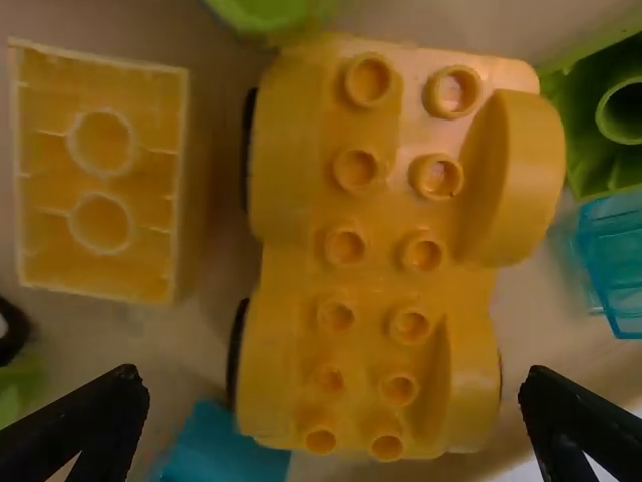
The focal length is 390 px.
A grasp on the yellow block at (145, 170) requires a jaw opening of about 1.3 inches.
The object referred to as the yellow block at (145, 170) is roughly 1.9 inches long.
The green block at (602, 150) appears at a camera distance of 3.5 inches.
